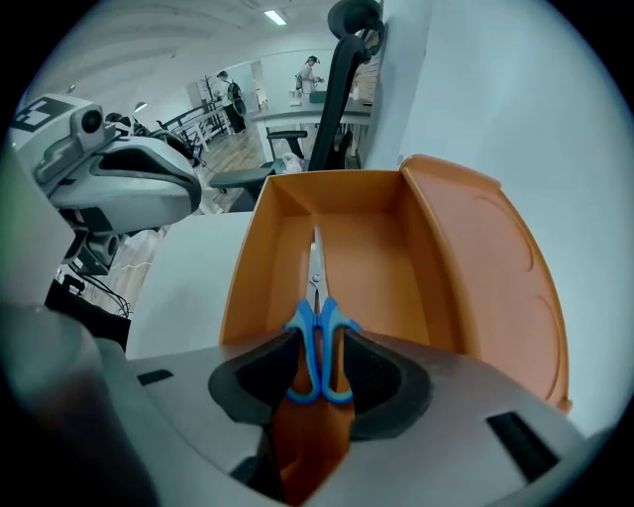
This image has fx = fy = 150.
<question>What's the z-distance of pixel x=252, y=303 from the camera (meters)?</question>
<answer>0.101 m</answer>
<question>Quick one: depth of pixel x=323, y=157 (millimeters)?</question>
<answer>445 mm</answer>
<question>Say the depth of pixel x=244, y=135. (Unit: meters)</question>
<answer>2.816 m</answer>
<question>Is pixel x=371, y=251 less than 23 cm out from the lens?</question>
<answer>yes</answer>
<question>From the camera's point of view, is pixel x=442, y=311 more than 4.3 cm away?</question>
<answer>yes</answer>
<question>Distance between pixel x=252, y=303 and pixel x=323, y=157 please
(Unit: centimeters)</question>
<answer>49.9 cm</answer>
